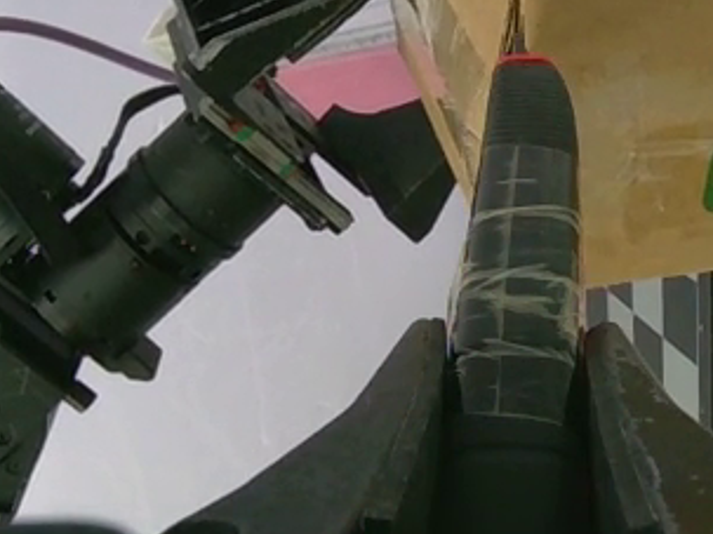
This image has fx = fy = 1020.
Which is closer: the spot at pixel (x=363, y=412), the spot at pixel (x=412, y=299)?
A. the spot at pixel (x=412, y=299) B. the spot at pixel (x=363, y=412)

B

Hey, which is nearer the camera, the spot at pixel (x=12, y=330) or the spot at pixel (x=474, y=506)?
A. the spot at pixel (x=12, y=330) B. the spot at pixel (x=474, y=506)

B

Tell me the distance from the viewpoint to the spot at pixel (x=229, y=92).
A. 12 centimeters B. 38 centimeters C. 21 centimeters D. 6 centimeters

B

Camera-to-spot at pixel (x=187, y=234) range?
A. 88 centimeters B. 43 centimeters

B

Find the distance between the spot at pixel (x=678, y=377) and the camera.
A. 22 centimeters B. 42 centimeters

B

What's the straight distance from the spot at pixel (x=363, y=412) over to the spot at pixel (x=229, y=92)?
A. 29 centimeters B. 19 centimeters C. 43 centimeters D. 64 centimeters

A

